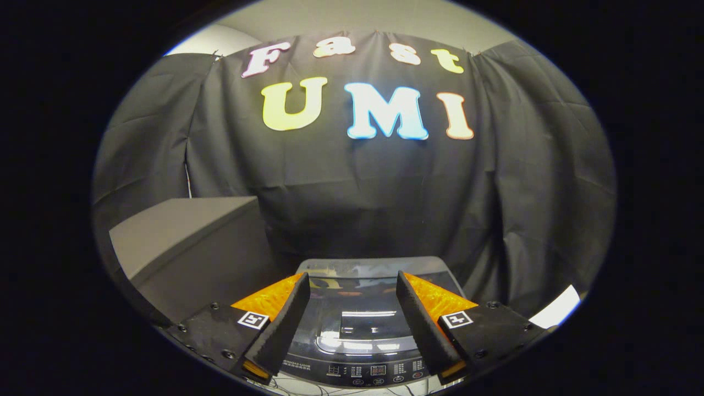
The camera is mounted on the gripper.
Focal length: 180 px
Distance of the black cloth booth wall near (352,192) from camera < 2000 mm? True or false?

true

The spot at (347,171) — depth? (Unit: mm)

~727 mm

Which of the spot at (296,248) and the spot at (256,281) is the camera farther from?

the spot at (296,248)

is the spot at (249,103) further away than 350 mm from cam
True or false?

true

Tell me the distance from the viewpoint to the spot at (399,248). (Unit: mm)

~805 mm

Is the spot at (344,183) out past 1700 mm from the camera? True or false?

false

If I'm looking through this camera, how far away is the spot at (487,290)? (Unit: mm)

~698 mm

The spot at (347,171) from the black cloth booth wall near (352,192), distance? (Unit: mm)

~98 mm

